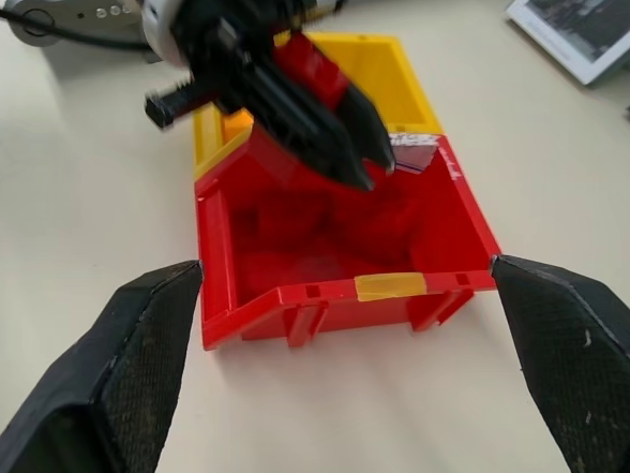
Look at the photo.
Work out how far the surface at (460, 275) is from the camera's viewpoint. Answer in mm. 251 millimeters.
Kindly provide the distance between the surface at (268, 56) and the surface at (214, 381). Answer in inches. 7.5 inches.
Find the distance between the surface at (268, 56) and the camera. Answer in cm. 18.1 centimeters.
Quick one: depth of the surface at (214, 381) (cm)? 25.9 centimeters.
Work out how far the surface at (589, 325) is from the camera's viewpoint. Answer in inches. 2.7 inches.
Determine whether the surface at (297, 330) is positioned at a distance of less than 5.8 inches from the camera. No.
